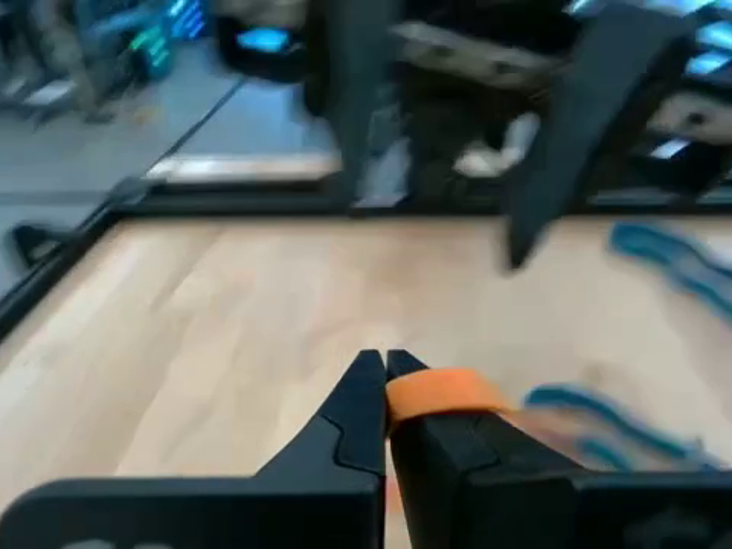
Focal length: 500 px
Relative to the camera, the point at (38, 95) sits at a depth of 3778 millimeters.
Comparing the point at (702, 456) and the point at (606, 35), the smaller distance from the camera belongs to the point at (606, 35).
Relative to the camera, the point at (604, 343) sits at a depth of 366 millimeters.
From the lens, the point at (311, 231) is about 516 millimeters away.
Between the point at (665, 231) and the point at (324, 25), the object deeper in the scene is the point at (665, 231).
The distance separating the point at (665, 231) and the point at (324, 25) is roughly 429 millimeters.
